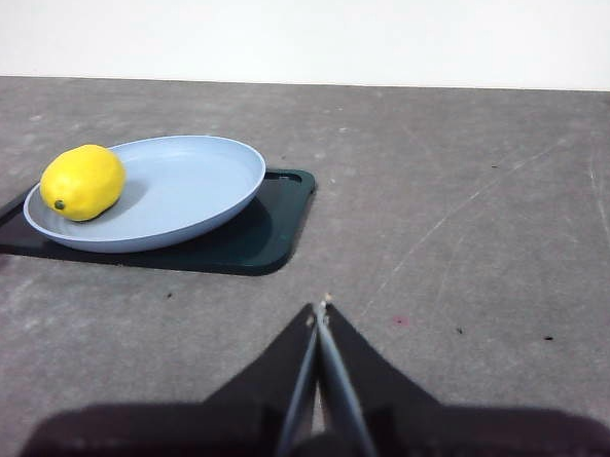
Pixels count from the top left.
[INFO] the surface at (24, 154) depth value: 54.6 centimeters
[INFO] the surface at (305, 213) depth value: 41.3 centimeters
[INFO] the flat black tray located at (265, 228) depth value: 38.4 centimeters
